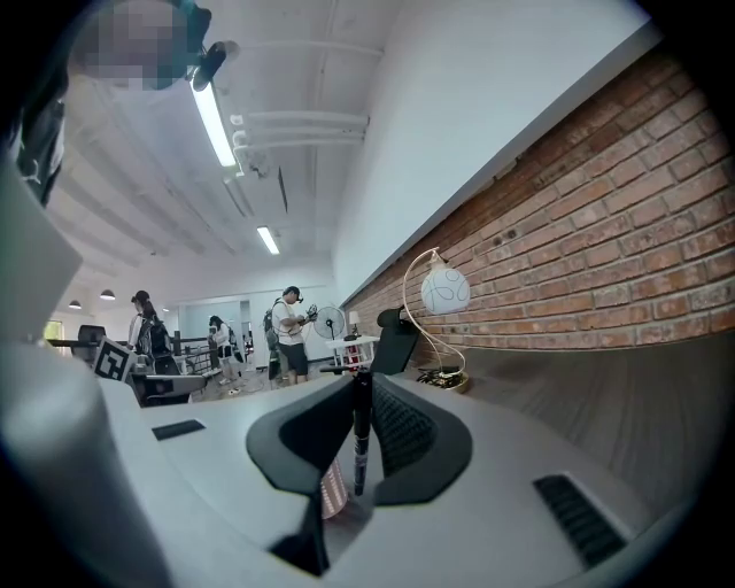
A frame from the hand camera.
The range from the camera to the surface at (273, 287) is 4.56 m.
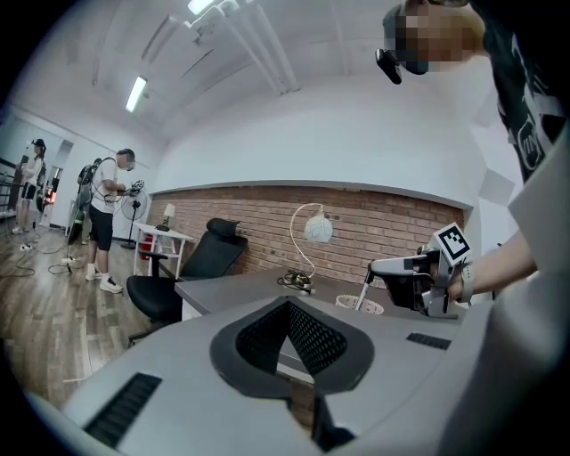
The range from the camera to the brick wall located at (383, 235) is 0.83 m.
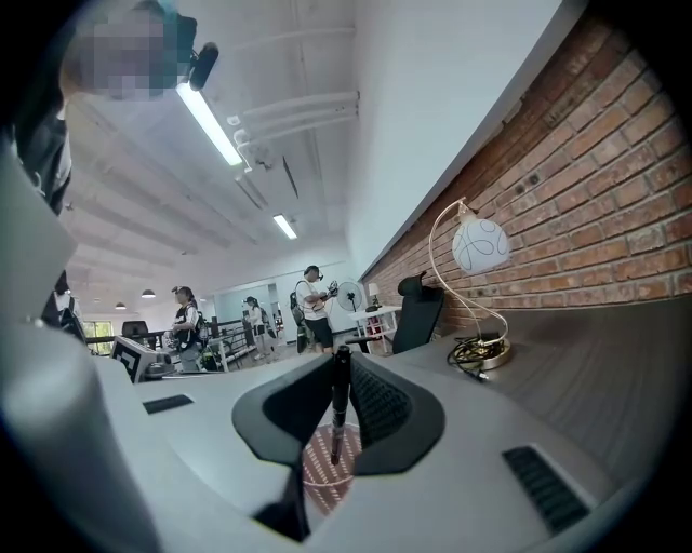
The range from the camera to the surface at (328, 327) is 2.15 m.
